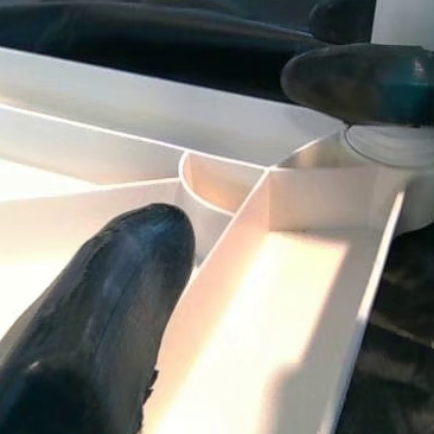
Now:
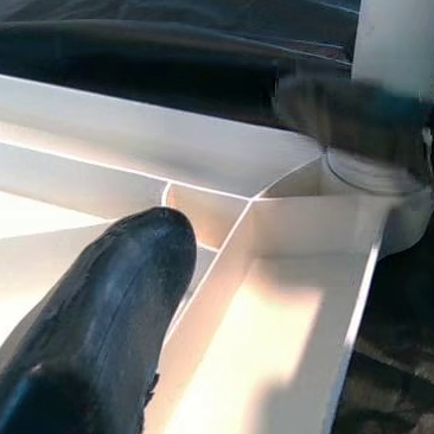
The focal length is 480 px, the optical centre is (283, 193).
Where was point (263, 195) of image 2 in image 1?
[280, 165]
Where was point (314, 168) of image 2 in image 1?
[332, 142]
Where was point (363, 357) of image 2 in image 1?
[379, 330]
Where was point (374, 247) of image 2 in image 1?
[390, 220]
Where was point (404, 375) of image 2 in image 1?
[421, 348]
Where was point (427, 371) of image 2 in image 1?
out of view
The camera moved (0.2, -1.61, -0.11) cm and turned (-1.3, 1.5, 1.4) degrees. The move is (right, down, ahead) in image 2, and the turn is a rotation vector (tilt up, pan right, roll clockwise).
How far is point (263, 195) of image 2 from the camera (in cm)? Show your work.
In image 1: (280, 165)
Lens distortion: small
Without the rotation = (280, 165) rotated by (1.3, -1.5, -1.4) degrees = (267, 154)
Shift in y = 154 - 195 = -41 px
Pixels from centre = 154 - 193 = -39 px
Depth = (focal length * move down - pixels from centre * move ahead) / shift = (480 * (-1.61) - (-39) * (-0.11)) / (-41) = (-772.8 - 4.29) / (-41) = -777.09 / (-41) = 19.0 cm
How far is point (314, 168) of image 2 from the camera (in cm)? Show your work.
In image 1: (332, 142)
Lens distortion: small
Without the rotation = (332, 142) rotated by (1.3, -1.5, -1.4) degrees = (318, 130)
Shift in y = 130 - 168 = -38 px
Pixels from centre = 130 - 193 = -63 px
Depth = (focal length * move down - pixels from centre * move ahead) / shift = (480 * (-1.61) - (-63) * (-0.11)) / (-38) = (-772.8 - 6.93) / (-38) = -779.73 / (-38) = 20.5 cm
